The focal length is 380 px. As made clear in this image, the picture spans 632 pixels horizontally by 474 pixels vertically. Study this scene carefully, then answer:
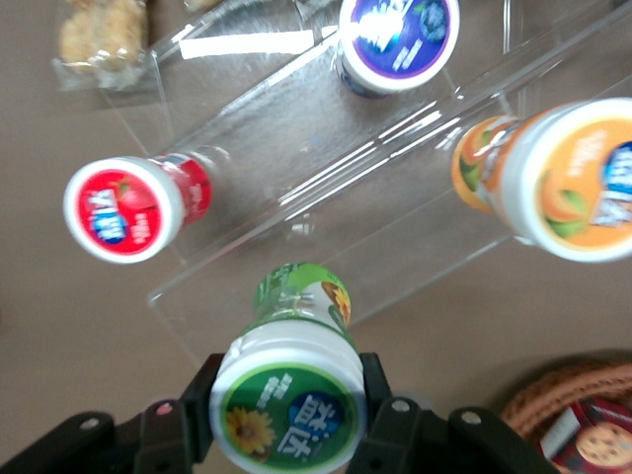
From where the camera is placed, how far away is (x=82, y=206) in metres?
0.19

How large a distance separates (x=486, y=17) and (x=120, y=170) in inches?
12.46

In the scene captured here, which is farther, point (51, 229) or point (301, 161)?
point (51, 229)

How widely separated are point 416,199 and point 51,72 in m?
0.35

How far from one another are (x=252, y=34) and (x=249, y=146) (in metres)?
0.10

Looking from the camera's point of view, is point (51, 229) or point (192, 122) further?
point (51, 229)

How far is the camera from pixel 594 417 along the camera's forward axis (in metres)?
0.33

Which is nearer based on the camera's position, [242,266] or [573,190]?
[573,190]

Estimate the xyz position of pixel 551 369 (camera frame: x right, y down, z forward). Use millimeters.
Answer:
(246, 141, 402)

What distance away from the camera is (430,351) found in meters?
0.40

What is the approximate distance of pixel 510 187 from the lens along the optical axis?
135 mm

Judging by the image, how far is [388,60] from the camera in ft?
0.57

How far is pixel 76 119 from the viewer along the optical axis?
350 millimetres

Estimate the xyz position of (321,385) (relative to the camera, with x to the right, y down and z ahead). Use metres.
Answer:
(0.000, 0.047, 0.120)

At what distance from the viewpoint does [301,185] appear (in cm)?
35.7

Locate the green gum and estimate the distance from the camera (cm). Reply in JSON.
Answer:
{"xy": [291, 396], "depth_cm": 12.1}

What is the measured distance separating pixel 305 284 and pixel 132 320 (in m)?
0.30

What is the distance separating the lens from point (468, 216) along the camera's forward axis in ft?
0.71
